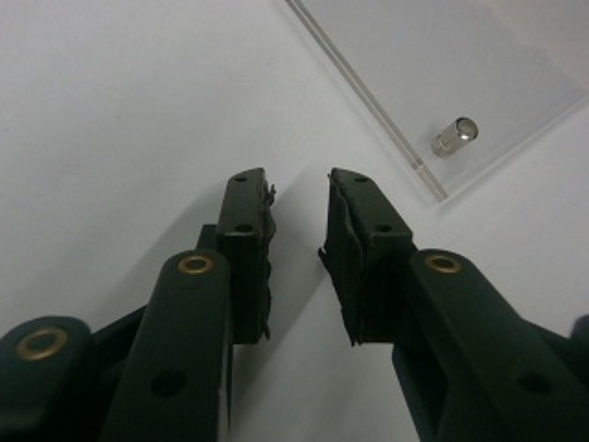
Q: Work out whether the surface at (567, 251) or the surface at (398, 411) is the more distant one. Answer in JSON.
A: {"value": "surface at (567, 251)"}
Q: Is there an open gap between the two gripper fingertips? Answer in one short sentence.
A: Yes, the two fingertips are held apart.
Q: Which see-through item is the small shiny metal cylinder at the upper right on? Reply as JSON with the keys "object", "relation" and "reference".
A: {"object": "small shiny metal cylinder", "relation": "on", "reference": "clear plastic sheet"}
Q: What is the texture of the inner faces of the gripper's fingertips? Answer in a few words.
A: Rough, with ragged edges
